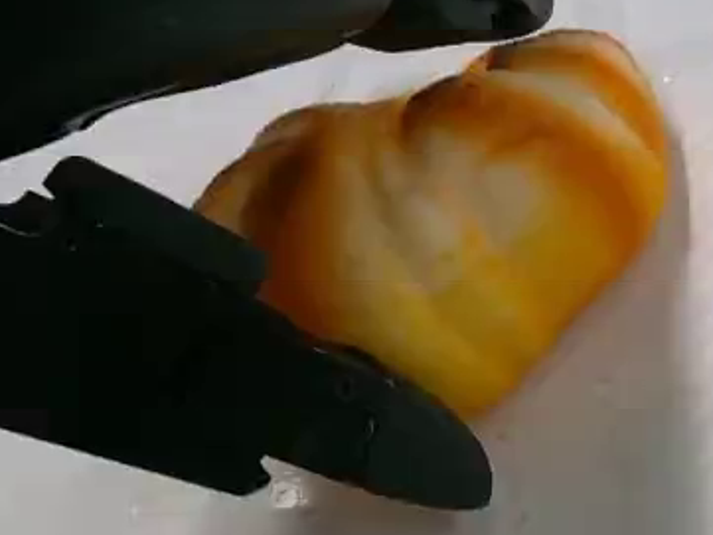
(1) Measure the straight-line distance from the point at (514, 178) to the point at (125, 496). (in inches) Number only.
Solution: 4.8
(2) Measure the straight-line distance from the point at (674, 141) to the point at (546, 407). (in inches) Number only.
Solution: 2.7
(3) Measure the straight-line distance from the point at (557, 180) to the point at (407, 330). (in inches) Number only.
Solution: 1.5
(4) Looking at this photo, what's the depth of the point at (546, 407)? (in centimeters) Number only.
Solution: 14.6
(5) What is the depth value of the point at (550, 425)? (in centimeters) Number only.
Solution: 14.3
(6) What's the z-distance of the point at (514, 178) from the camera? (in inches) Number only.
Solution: 5.3
